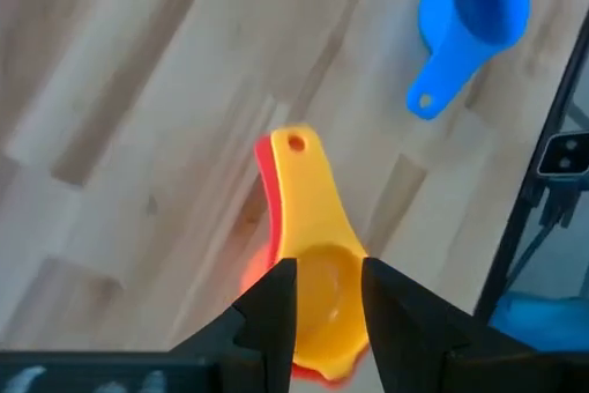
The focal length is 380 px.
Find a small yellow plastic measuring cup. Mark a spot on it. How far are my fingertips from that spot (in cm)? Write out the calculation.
Where the fingertips would meet: at (334, 276), depth: about 11.0 cm
Small yellow plastic measuring cup: at (313, 232), depth: about 20.6 cm
Ahead = object depth - fingertip depth = 20.6 - 11.0 = 9.6 cm
Right of the fingertips: about -0.2 cm
Down from the fingertips: about -0.7 cm
Distance = sqrt(ahead^2 + right^2 + down^2) = sqrt(9.6^2 + (-0.2)^2 + (-0.7)^2) = 9.6 cm
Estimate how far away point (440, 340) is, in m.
0.062
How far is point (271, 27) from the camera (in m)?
0.257
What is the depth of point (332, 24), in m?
0.274
